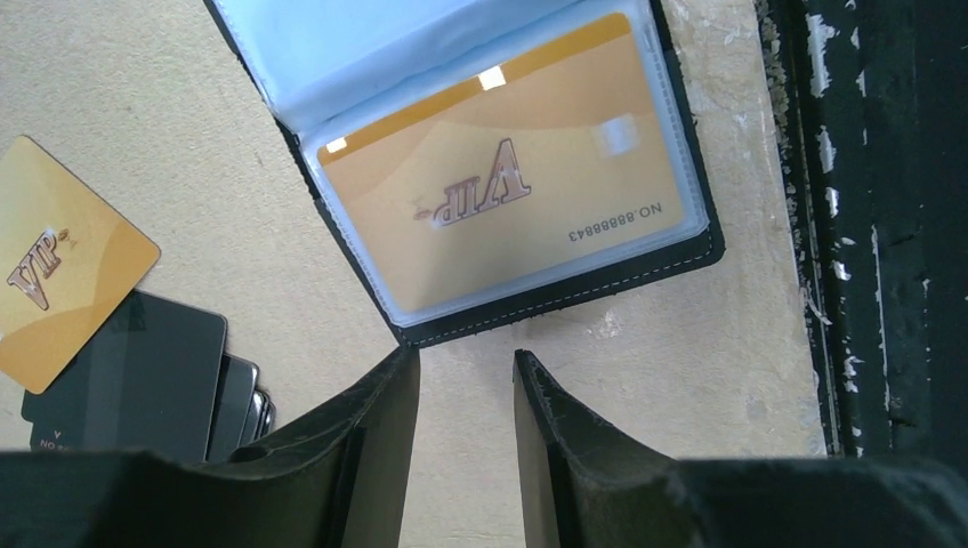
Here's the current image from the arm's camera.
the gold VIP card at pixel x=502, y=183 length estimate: 3.6 in
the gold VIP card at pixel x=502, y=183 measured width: 2.3 in
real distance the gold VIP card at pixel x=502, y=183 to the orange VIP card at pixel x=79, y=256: 6.0 in
